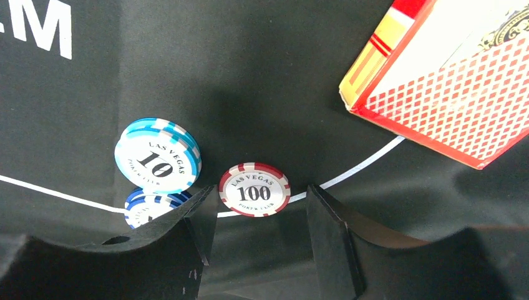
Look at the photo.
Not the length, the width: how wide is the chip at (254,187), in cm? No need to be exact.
4 cm
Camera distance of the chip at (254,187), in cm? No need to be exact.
15 cm
